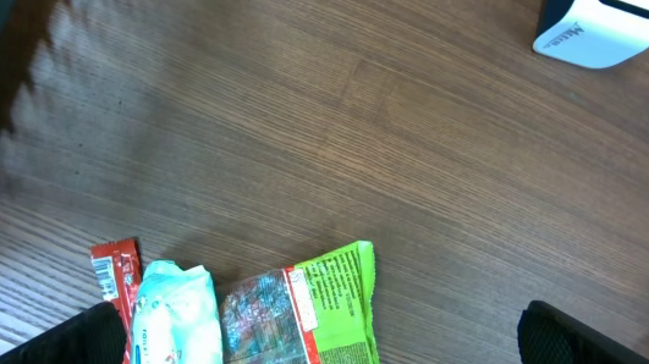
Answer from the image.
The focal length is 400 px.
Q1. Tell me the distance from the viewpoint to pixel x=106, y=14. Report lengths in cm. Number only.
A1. 31.4

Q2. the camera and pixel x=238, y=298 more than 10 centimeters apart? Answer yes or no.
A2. yes

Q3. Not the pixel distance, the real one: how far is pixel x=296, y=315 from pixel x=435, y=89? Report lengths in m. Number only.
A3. 0.232

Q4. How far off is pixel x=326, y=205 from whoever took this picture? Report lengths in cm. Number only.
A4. 34.4

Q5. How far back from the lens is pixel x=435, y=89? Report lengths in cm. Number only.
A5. 36.3

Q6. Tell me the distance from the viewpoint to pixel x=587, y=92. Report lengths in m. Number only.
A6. 0.392

